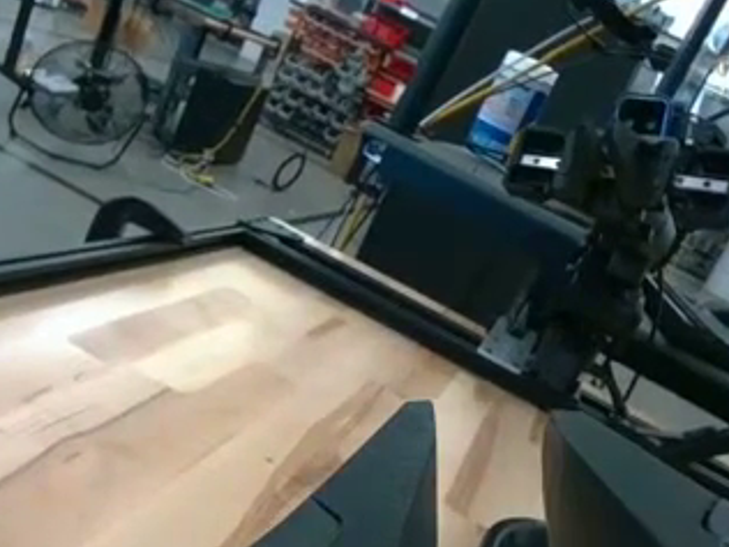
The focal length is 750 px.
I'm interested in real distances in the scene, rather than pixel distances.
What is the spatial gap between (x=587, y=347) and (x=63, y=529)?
548mm

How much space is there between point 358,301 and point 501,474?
27.0 cm

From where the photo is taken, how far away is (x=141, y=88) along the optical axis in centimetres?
279.8

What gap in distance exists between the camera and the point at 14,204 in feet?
7.470

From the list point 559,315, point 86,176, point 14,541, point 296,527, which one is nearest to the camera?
point 296,527

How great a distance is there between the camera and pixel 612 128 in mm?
557

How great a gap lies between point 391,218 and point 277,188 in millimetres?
1973

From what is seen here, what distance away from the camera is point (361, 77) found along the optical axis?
2.978 m

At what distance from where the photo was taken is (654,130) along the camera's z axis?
54.5cm

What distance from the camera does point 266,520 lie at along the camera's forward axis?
1.313 ft

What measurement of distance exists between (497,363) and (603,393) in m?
0.133

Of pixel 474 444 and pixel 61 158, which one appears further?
pixel 61 158

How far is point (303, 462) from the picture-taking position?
0.466m

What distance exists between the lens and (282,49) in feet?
9.664

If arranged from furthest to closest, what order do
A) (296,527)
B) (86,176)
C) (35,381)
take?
(86,176) → (35,381) → (296,527)

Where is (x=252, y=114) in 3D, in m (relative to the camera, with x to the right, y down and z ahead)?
(-0.414, -0.595, 2.881)

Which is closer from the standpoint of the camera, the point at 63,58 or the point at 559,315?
the point at 559,315

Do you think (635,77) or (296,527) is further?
(635,77)

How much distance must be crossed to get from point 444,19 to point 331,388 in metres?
0.615

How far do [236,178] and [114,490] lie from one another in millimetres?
2737

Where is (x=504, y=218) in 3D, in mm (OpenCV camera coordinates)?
(172, -67, 909)

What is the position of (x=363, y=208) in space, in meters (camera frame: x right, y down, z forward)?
(0.001, -0.090, 1.062)

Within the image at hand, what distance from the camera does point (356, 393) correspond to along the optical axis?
588 mm
